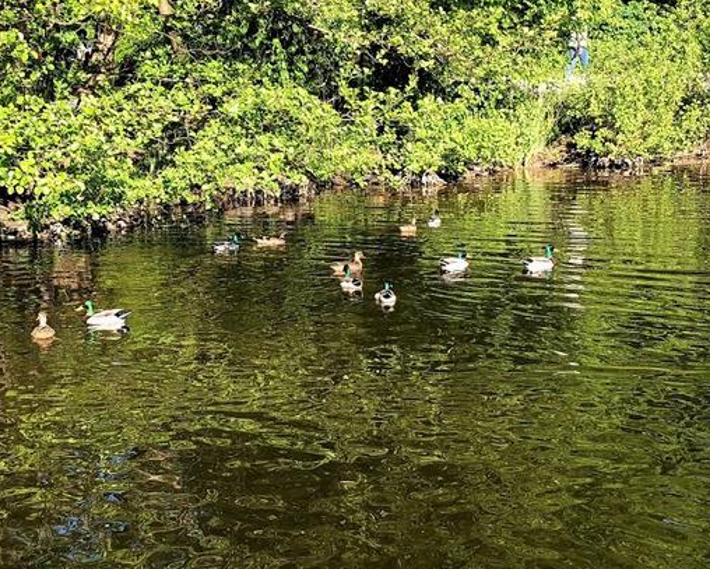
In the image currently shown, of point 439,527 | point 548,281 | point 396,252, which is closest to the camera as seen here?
point 439,527

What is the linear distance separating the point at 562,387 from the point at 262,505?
489 cm

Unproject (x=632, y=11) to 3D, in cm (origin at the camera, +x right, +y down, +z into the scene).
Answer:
(1746, -1716, 6321)

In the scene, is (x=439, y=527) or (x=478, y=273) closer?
(x=439, y=527)

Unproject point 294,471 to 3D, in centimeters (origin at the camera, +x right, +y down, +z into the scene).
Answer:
(-59, 182, 983)

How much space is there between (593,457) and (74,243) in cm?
1841

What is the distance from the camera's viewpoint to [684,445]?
34.6 feet

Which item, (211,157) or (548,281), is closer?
(548,281)

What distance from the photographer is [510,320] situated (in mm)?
16482

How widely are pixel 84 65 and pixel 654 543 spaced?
23.3 meters

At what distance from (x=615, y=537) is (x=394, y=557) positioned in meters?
1.87

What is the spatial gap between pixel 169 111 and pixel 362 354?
14512 mm

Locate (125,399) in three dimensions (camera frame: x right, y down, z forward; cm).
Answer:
(-281, 140, 1223)

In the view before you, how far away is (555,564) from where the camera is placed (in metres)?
7.97

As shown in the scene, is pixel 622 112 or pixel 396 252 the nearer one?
pixel 396 252

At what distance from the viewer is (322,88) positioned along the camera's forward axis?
116 feet

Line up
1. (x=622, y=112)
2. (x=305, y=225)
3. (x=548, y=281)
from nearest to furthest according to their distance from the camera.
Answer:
(x=548, y=281) < (x=305, y=225) < (x=622, y=112)

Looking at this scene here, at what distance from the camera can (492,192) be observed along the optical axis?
38958mm

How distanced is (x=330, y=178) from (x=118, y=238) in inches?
513

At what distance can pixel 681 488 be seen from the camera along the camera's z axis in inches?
371

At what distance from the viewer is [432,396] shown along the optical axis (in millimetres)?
12212

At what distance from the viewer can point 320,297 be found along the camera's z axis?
1847 cm

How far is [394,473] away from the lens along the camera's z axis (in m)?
9.76
